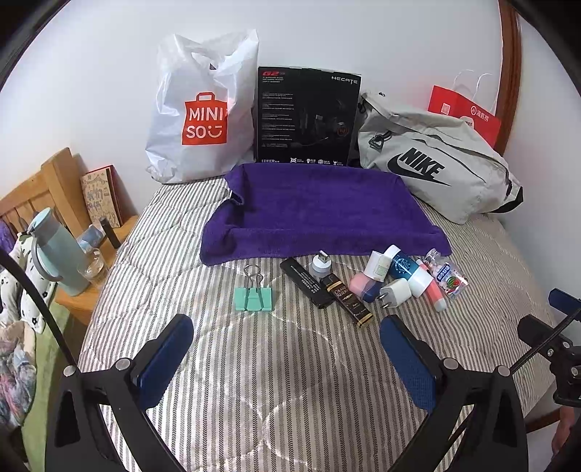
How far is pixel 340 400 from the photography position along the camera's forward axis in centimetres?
17.7

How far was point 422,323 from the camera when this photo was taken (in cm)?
23.2

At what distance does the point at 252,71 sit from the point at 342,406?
527 mm

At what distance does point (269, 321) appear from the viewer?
238mm

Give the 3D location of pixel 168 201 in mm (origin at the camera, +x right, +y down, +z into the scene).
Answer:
(-236, -100, 391)

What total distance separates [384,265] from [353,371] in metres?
0.130

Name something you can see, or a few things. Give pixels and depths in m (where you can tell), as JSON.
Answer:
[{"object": "brown bottle", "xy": [350, 300], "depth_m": 0.248}, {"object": "pink thermometer", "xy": [432, 287], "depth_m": 0.256}, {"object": "wooden bedside stand", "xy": [83, 301]}, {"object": "purple towel", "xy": [319, 207], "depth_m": 0.377}, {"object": "white charger plug", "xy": [395, 292], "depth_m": 0.235}, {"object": "blue-and-white bottle", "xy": [409, 270], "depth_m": 0.254}]

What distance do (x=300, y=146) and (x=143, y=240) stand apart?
368 millimetres

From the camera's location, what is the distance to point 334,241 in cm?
29.0

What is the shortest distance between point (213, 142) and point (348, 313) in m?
0.367

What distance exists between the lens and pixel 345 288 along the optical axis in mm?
259

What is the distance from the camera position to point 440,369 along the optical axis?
60 millimetres

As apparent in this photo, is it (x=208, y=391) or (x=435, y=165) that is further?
(x=435, y=165)

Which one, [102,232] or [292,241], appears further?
[102,232]

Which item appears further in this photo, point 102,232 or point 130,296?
point 102,232

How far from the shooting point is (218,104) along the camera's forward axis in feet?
1.042

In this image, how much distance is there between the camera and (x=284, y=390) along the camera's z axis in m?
0.184

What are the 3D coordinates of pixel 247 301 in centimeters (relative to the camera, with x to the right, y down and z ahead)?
(-4.4, 5.6, 24.5)
